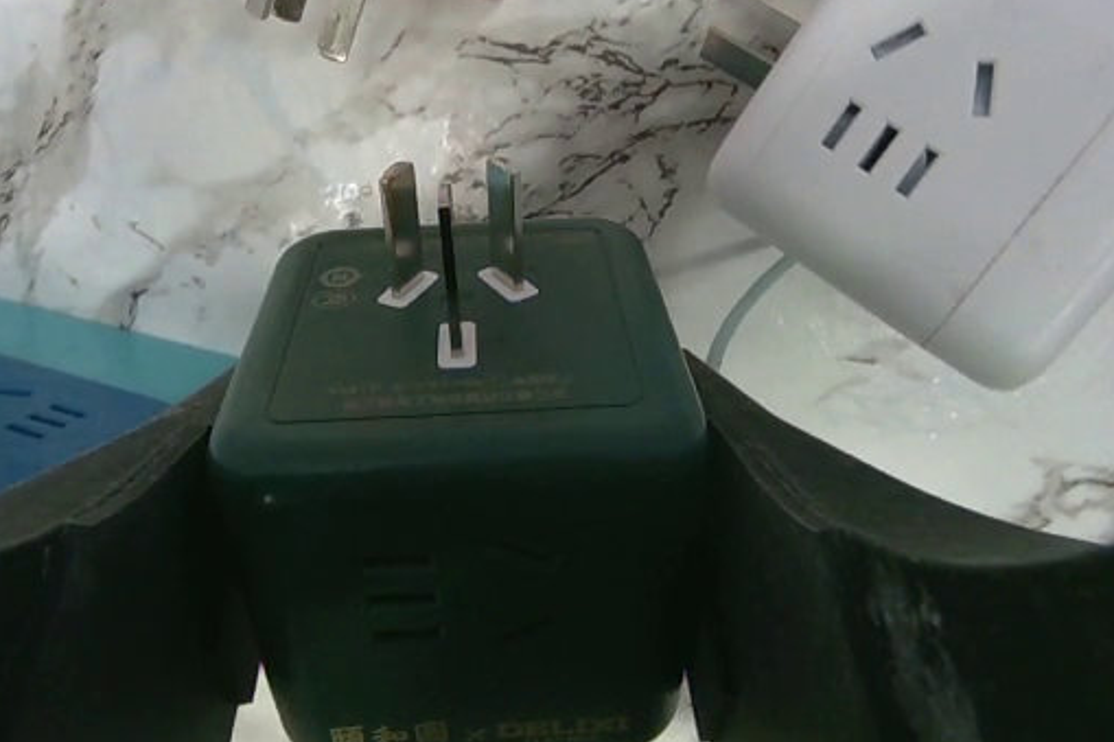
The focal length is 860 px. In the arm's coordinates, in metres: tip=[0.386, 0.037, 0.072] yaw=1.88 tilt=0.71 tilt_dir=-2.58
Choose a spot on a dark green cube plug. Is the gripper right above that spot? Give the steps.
Dark green cube plug: at (462, 476)
Where the gripper would land: (474, 372)
Offset right in the picture ≈ 0.013 m
Offset up in the picture ≈ 0.007 m (as if seen from straight overhead; perspective puts the point's pixel below the landing spot)
Picture right, in the arm's axes = (cos(yaw), sin(yaw)) = (cos(1.88), sin(1.88)) = (-0.304, 0.953)
Picture up, in the arm's axes = (-sin(yaw), cos(yaw)) = (-0.953, -0.304)
Move = offset right × picture right + offset up × picture up = 0.013 × (-0.304, 0.953) + 0.007 × (-0.953, -0.304) = (-0.011, 0.010) m
Goal = tip + move = (0.386, 0.037) + (-0.011, 0.010) = (0.375, 0.047) m
Length of the move = √((-0.011)² + 0.010²) = 0.015 m
Lined up (within 0.02 m)? 0.015 < 0.02, so yes
